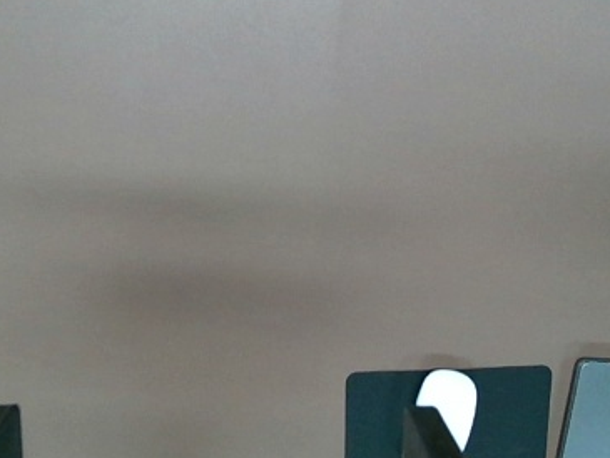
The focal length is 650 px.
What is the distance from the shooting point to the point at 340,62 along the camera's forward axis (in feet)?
1.865

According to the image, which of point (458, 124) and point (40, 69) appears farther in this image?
point (458, 124)

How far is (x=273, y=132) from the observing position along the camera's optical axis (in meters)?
0.580

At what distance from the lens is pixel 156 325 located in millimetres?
617

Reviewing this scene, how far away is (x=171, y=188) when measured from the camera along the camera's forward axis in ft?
1.915

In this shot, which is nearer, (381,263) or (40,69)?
(40,69)

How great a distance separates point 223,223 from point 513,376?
0.327m

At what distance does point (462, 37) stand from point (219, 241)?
0.936 ft

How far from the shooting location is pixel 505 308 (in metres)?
0.650

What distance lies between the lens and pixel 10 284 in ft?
1.940

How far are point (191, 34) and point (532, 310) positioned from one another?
0.416m

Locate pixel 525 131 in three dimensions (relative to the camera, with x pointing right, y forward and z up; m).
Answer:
(0.201, 0.604, 0.091)

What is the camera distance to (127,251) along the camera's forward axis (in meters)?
0.594

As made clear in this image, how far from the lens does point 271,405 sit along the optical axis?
65.2 cm

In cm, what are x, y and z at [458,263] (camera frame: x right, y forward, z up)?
(14.4, 63.2, -3.1)

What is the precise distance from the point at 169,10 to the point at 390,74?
202 millimetres

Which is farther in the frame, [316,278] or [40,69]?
[316,278]

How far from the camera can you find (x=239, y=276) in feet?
2.011

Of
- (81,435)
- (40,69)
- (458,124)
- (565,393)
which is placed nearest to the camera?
(40,69)

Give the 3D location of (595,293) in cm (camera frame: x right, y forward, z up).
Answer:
(28.0, 65.5, -6.1)

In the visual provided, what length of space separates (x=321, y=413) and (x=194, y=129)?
12.09 inches

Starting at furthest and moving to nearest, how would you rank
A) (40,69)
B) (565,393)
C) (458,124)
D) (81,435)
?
1. (565,393)
2. (81,435)
3. (458,124)
4. (40,69)

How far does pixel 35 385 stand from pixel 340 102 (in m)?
0.396
